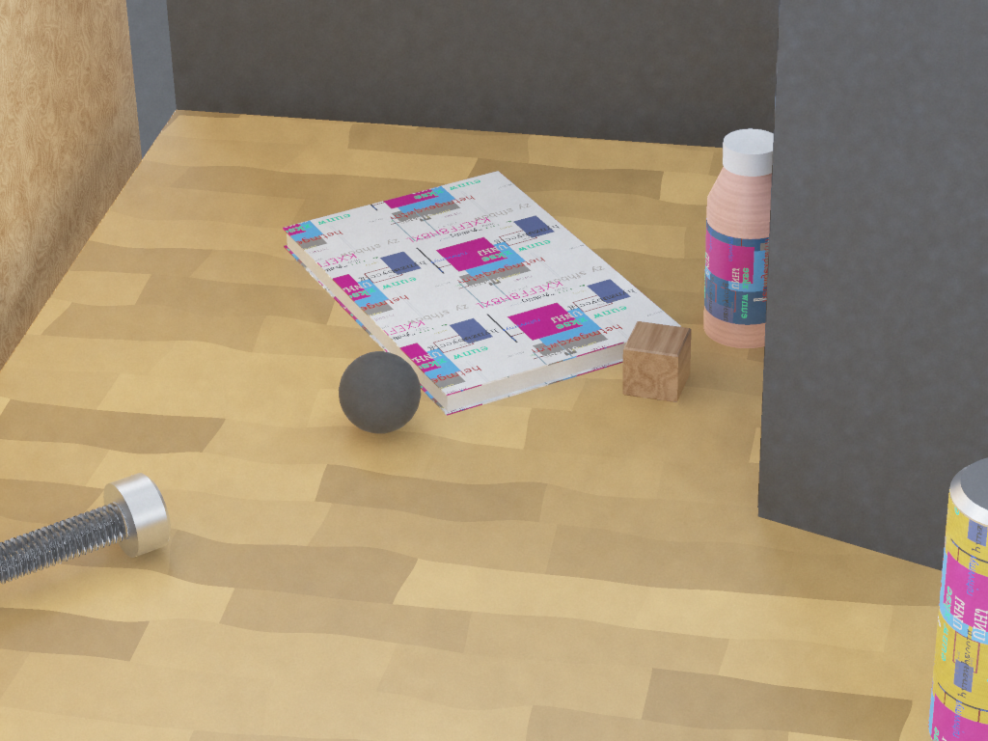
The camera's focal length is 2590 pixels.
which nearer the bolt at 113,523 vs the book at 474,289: the bolt
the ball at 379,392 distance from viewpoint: 1.32 meters
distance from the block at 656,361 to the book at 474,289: 0.14 meters
